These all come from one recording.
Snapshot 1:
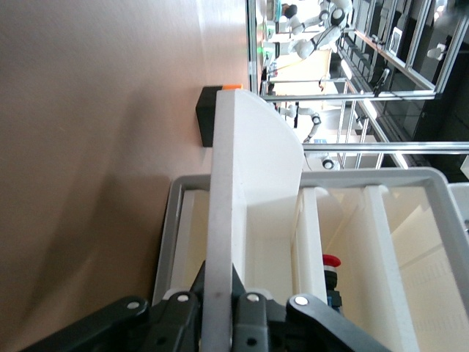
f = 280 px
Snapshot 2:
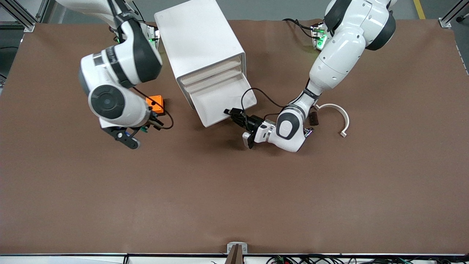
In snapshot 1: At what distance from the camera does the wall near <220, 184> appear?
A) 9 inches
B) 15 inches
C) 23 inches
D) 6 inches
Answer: D
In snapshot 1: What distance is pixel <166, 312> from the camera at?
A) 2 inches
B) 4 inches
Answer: B
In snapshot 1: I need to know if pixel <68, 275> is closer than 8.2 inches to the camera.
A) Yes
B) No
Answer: A
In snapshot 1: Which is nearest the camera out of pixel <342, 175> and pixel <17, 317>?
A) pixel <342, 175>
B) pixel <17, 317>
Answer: B
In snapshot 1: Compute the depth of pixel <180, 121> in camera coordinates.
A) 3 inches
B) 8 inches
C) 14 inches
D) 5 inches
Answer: C
